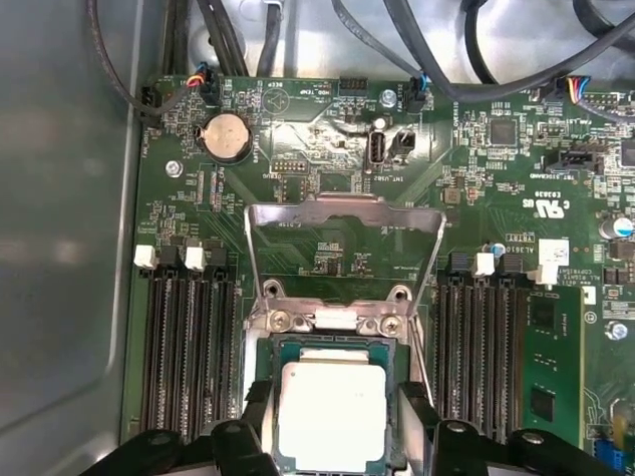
**From where this photo was taken, how far away is the surface at (369, 162) in millimeters? Just the number.**
168

**From where this photo was taken, how far away is the surface at (258, 186) in millimeters? Just the number.**
177

**From where this photo was taken, how far away is the surface at (100, 256) in millimeters? Just the number.**
155

**From where this photo was taken, how far away is the surface at (539, 109) in millimeters? Just the number.**
179

